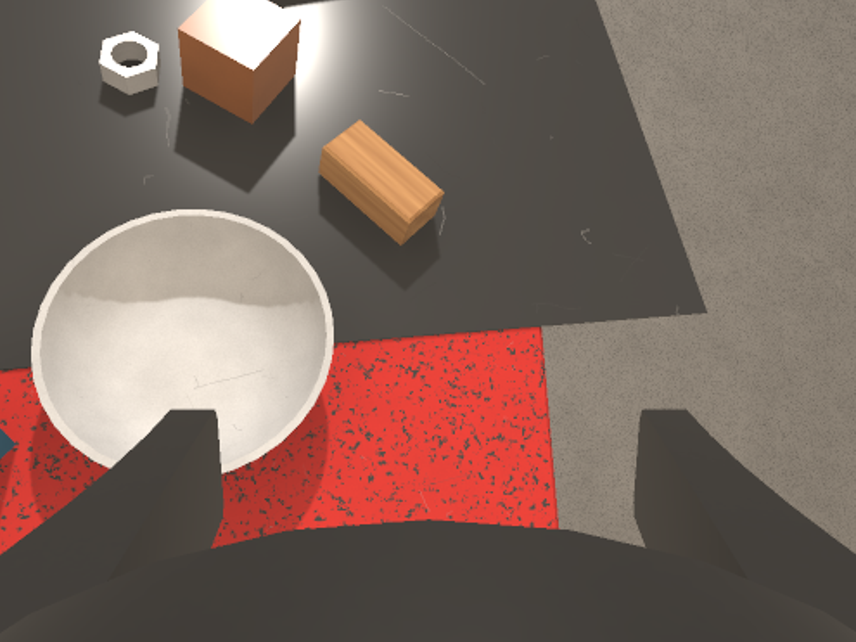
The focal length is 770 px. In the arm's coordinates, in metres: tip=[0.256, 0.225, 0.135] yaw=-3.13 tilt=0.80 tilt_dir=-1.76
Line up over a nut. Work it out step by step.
Nut: pixel (125, 52)
Where the gripper would land if lowered straight down: (309, 596)
Gap right in the image ≈ -0.112 m
Gap up in the image ≈ 0.243 m
Image right, in the arm's axes = (cos(yaw), sin(yaw)) = (cos(-3.13), sin(-3.13)) = (-1.000, -0.012)
Image up, in the arm's axes = (-sin(yaw), cos(yaw)) = (0.012, -1.000)
Move = gap right · image right + gap up · image up = -0.112 · (-1.000, -0.012) + 0.243 · (0.012, -1.000) = (0.115, -0.242) m
Goal = tip + move = (0.256, 0.225) + (0.115, -0.242) = (0.371, -0.017) m
Distance to move = √(0.115² + (-0.242)²) = 0.268 m
Lined up before the move (within 0.02 m)? 0.268 ≥ 0.02, so no
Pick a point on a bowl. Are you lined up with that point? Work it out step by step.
Bowl: pixel (182, 334)
Where the gripper would land if lowered straight down: (309, 596)
Gap right in the image ≈ -0.062 m
Gap up in the image ≈ 0.097 m
Image right, in the arm's axes = (cos(yaw), sin(yaw)) = (cos(-3.13), sin(-3.13)) = (-1.000, -0.012)
Image up, in the arm's axes = (-sin(yaw), cos(yaw)) = (0.012, -1.000)
Move = gap right · image right + gap up · image up = -0.062 · (-1.000, -0.012) + 0.097 · (0.012, -1.000) = (0.063, -0.096) m
Goal = tip + move = (0.256, 0.225) + (0.063, -0.096) = (0.319, 0.129) m
Distance to move = √(0.063² + (-0.096)²) = 0.115 m
Lined up (within 0.02 m)? 0.115 ≥ 0.02, so no
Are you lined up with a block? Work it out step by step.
Block: pixel (379, 182)
Where the gripper would land if lowered straight down: (309, 596)
Gap right in the image ≈ 0.016 m
Gap up in the image ≈ 0.172 m
Image right, in the arm's axes = (cos(yaw), sin(yaw)) = (cos(-3.13), sin(-3.13)) = (-1.000, -0.012)
Image up, in the arm's axes = (-sin(yaw), cos(yaw)) = (0.012, -1.000)
Move = gap right · image right + gap up · image up = 0.016 · (-1.000, -0.012) + 0.172 · (0.012, -1.000) = (-0.014, -0.172) m
Goal = tip + move = (0.256, 0.225) + (-0.014, -0.172) = (0.242, 0.053) m
Distance to move = √((-0.014)² + (-0.172)²) = 0.173 m
Lined up (within 0.02 m)? 0.173 ≥ 0.02, so no
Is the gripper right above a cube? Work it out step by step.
Cube: pixel (239, 51)
Where the gripper would land if lowered straight down: (309, 596)
Gap right in the image ≈ -0.054 m
Gap up in the image ≈ 0.224 m
Image right, in the arm's axes = (cos(yaw), sin(yaw)) = (cos(-3.13), sin(-3.13)) = (-1.000, -0.012)
Image up, in the arm's axes = (-sin(yaw), cos(yaw)) = (0.012, -1.000)
Move = gap right · image right + gap up · image up = -0.054 · (-1.000, -0.012) + 0.224 · (0.012, -1.000) = (0.057, -0.223) m
Goal = tip + move = (0.256, 0.225) + (0.057, -0.223) = (0.313, 0.002) m
Distance to move = √(0.057² + (-0.223)²) = 0.230 m
Lined up (within 0.02 m)? 0.230 ≥ 0.02, so no
